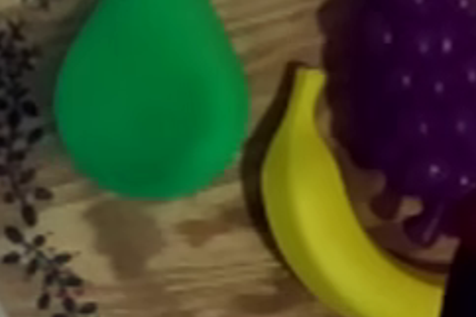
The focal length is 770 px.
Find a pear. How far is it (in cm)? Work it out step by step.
Pixel: (148, 89)
Edge pixels: (105, 188), (209, 0)
Size in the image = √((209 − 105)² + (188 − 0)²) = 215 px
True size ≈ 7.7 cm
Distance = focal length × true size / size in the image = 770 × 7.7 / 215 = 27.6 cm
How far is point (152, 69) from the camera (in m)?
0.261
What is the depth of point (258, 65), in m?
0.317
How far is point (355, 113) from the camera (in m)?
0.304
